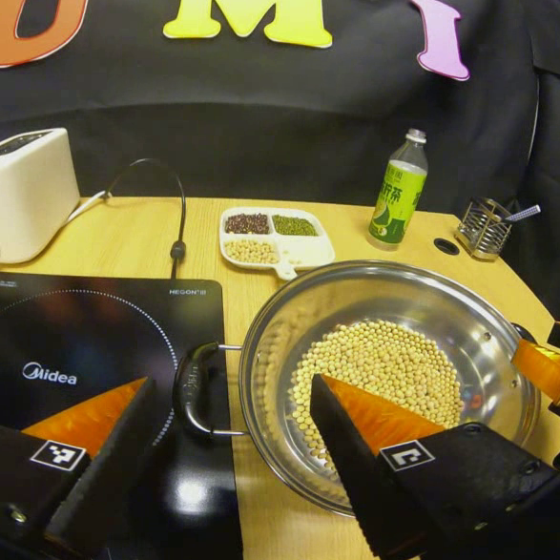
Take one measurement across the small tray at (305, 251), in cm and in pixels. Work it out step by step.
True size ≈ 15.3 cm
Edge pixels: (219, 243), (331, 243)
Size in the image = 331 - 219 = 112 px
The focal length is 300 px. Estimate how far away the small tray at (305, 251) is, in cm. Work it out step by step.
Depth = focal length × true size / size in the image = 300 × 15.3 / 112 = 41.0 cm
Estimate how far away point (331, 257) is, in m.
0.38
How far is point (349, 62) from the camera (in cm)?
46.7
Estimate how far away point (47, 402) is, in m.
0.15
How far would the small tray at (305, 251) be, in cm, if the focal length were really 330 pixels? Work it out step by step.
Depth = focal length × true size / size in the image = 330 × 15.3 / 112 = 45.1 cm
